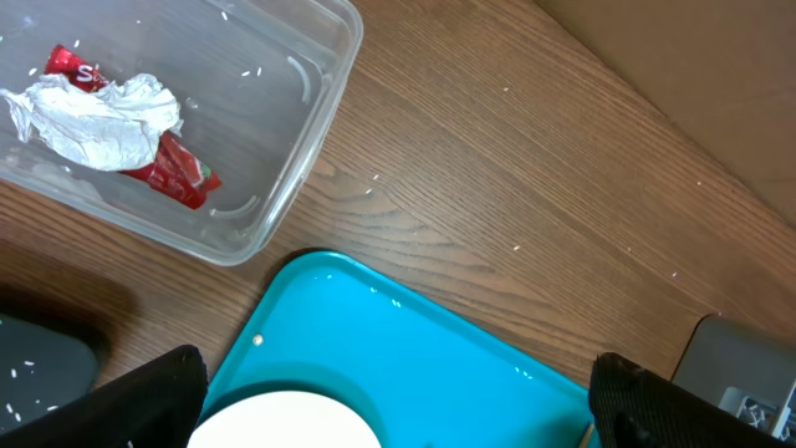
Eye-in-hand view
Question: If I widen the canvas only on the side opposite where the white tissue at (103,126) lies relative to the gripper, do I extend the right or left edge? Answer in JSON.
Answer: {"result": "right"}

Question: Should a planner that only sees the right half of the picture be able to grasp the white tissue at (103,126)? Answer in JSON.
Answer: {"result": "no"}

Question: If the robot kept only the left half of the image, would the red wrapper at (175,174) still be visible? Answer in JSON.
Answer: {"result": "yes"}

